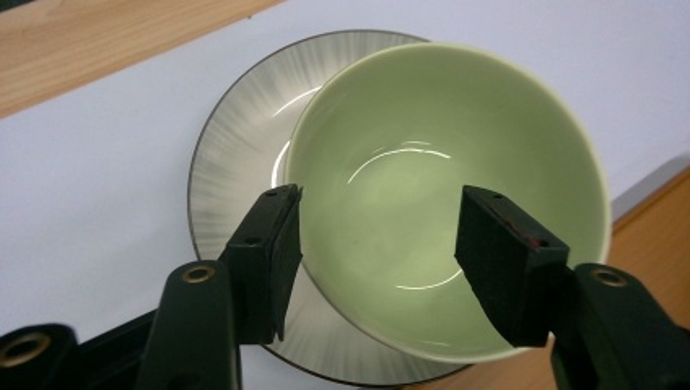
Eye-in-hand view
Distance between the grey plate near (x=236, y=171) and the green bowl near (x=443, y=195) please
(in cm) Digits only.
11.3

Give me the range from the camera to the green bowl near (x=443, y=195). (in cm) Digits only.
19.6

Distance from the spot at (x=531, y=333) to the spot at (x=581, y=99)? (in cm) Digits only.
21.6

